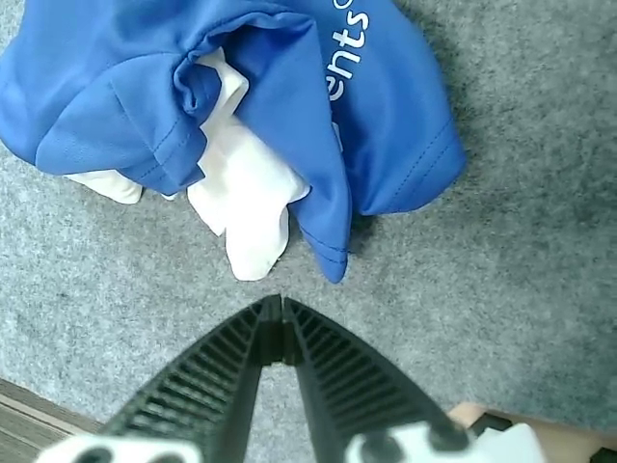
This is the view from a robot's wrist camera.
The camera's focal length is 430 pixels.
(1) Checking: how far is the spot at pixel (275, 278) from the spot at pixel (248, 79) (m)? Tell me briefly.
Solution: Close to 0.115 m.
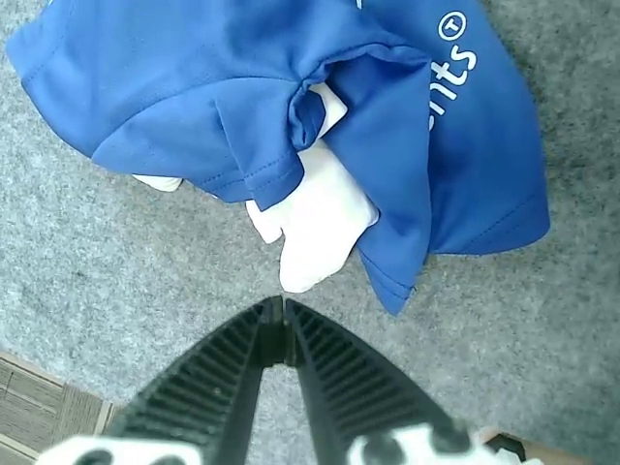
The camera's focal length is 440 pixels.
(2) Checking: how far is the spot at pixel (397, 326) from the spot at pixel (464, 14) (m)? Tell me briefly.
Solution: Close to 0.165 m.
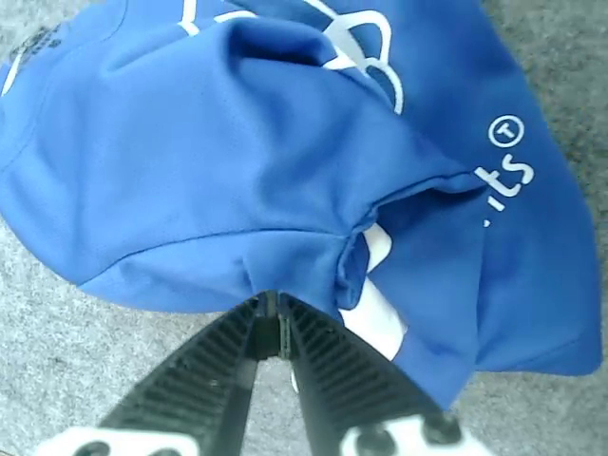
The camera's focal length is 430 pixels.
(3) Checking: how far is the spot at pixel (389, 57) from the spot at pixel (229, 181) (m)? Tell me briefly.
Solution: Close to 0.084 m.
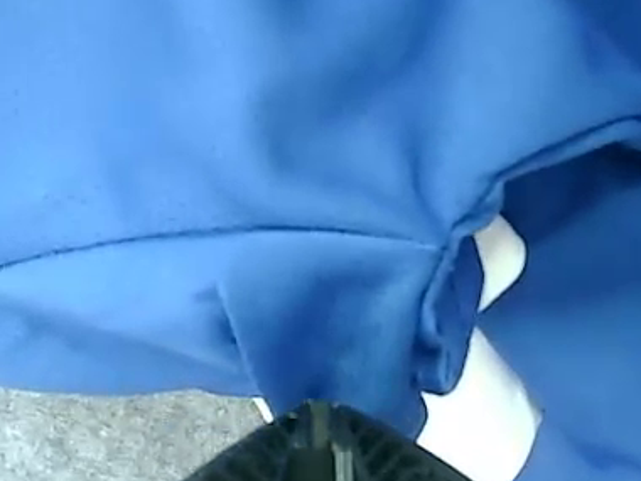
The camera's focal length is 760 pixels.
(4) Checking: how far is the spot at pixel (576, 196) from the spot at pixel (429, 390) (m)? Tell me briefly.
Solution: Close to 0.048 m.
